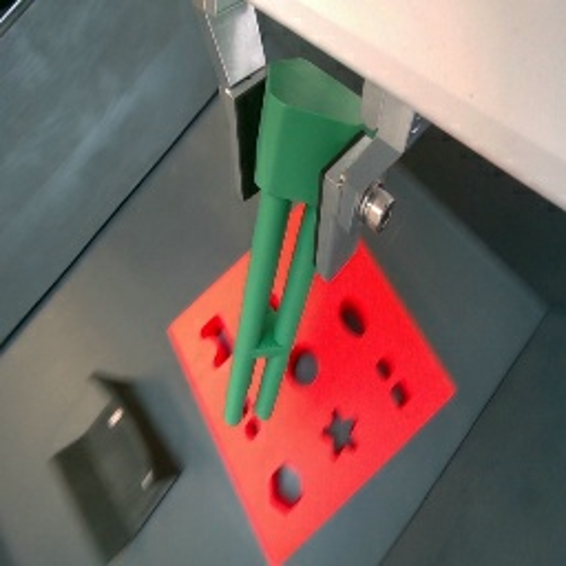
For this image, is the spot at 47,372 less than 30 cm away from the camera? No.
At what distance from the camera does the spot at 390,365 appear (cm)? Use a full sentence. The depth of the spot at 390,365 is 38.5 cm.
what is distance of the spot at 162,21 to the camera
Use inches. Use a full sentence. The spot at 162,21 sits 19.3 in from the camera.
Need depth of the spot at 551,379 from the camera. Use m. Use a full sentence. In this image, the depth of the spot at 551,379 is roughly 0.353 m.
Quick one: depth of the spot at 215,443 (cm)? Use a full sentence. Seen from the camera, the spot at 215,443 lies at a depth of 42.4 cm.
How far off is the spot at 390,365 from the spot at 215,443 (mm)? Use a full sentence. As the crow flies, the spot at 215,443 to the spot at 390,365 is 221 mm.
